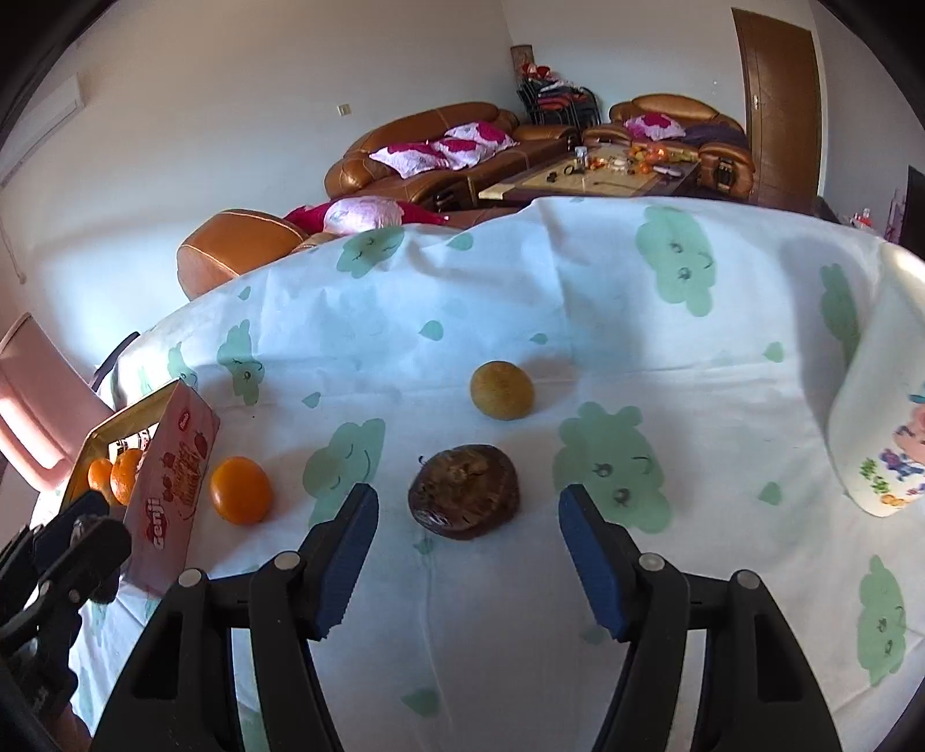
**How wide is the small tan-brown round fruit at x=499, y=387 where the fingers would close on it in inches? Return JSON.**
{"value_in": 1.1}

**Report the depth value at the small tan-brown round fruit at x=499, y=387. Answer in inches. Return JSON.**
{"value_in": 6.2}

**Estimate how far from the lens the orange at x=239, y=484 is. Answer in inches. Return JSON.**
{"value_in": 5.7}

